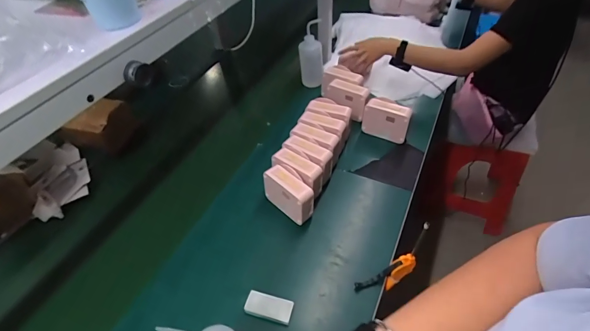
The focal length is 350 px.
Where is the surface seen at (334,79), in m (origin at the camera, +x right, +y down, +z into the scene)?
(0.116, -0.253, 1.028)

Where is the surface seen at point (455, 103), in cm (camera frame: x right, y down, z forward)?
(56.5, -21.8, 122.2)

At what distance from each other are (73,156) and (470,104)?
49.14 inches

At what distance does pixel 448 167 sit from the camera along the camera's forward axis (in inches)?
56.60

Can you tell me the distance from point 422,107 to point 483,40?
238 millimetres

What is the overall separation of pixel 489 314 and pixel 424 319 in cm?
6.0

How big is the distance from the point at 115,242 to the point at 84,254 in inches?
3.02

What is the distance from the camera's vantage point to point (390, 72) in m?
1.132

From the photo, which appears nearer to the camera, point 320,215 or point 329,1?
point 320,215

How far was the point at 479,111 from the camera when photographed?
1164mm

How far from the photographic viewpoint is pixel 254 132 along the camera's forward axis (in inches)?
39.67

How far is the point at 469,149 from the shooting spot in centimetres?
140.5

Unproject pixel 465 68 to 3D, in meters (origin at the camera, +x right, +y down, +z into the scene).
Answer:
(0.491, -0.280, 1.004)

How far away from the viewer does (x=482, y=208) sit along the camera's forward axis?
1.488 meters

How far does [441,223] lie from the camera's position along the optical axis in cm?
153.6

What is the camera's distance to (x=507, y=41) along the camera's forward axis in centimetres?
93.6

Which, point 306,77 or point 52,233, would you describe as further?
point 306,77

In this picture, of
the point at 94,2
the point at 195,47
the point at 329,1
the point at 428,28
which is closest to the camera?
the point at 94,2

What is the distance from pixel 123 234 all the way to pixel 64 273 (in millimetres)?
161

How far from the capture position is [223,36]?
131.5 cm

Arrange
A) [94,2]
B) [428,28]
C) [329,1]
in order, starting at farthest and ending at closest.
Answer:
[428,28] → [329,1] → [94,2]

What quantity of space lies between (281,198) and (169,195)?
0.351m

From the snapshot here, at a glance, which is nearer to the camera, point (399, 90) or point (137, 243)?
point (137, 243)
